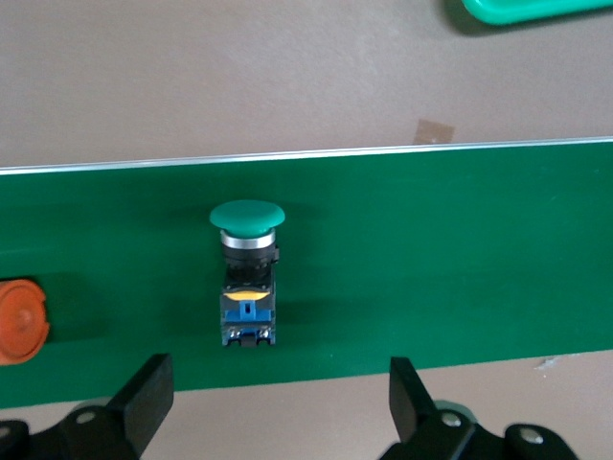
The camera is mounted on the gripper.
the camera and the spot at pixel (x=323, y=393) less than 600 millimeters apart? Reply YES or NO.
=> YES
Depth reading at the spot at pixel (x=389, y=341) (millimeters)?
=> 243
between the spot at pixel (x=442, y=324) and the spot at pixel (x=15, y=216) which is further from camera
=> spot at pixel (x=442, y=324)
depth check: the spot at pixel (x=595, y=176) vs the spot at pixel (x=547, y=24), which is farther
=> spot at pixel (x=547, y=24)
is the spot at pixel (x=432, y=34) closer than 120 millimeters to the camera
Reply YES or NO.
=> NO
